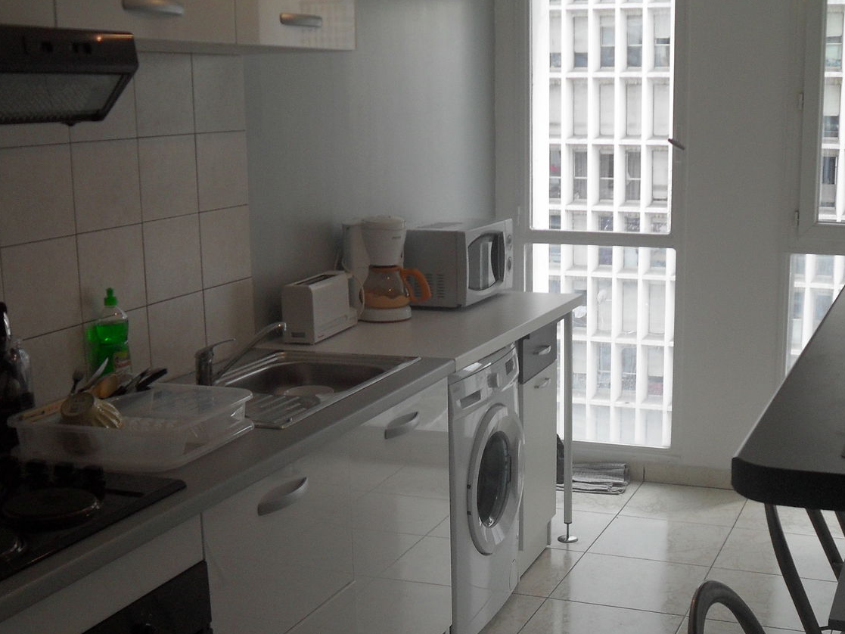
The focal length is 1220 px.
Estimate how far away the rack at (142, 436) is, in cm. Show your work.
Opposite edges: (18, 451), (250, 400)
True size ≈ 49.3 cm
Size in the image = sqrt((250 - 18)^2 + (451 - 400)^2) = 238 px
Distance from the camera = focal length * true size / size in the image = 1220 * 49.3 / 238 = 252.7 cm
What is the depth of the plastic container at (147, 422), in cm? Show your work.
Opposite edges: (18, 449), (252, 397)
True size ≈ 49.7 cm
Size in the image = sqrt((252 - 18)^2 + (449 - 397)^2) = 240 px
Distance from the camera = focal length * true size / size in the image = 1220 * 49.7 / 240 = 252.6 cm
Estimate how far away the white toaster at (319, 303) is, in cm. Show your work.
Opposite edges: (281, 311), (357, 311)
True size ≈ 23.4 cm
Size in the image = 357 - 281 = 76 px
Distance from the camera = focal length * true size / size in the image = 1220 * 23.4 / 76 = 375.6 cm
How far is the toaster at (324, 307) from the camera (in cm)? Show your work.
Opposite edges: (281, 309), (356, 309)
True size ≈ 23.0 cm
Size in the image = 356 - 281 = 75 px
Distance from the camera = focal length * true size / size in the image = 1220 * 23.0 / 75 = 374.1 cm
